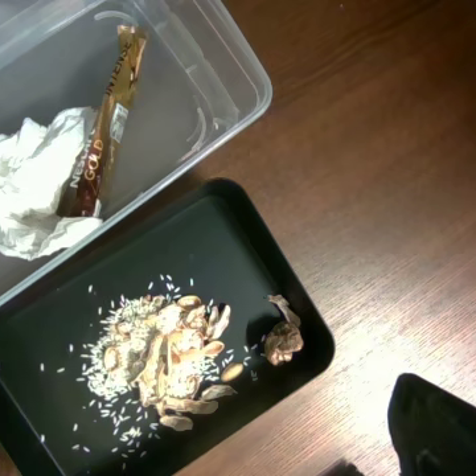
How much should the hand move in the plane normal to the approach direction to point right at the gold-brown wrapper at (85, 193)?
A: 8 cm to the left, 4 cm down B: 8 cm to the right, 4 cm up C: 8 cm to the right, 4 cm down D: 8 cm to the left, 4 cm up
A
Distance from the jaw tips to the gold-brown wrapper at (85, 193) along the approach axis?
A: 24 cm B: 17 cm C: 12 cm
A
